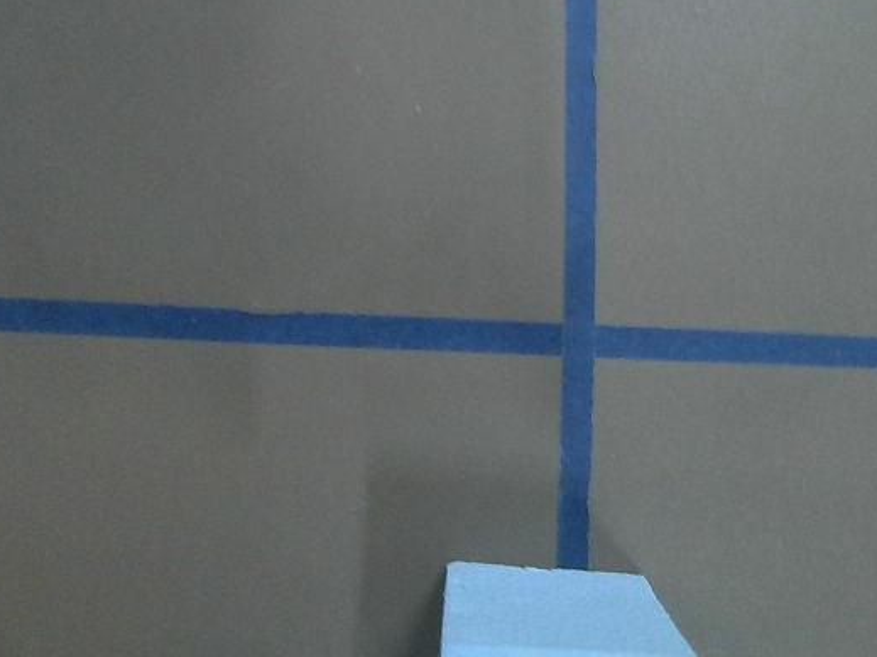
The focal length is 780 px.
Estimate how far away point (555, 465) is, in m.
0.24
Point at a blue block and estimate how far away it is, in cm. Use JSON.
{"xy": [512, 627], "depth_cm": 18.8}
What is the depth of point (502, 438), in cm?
23.5
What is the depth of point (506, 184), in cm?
24.0
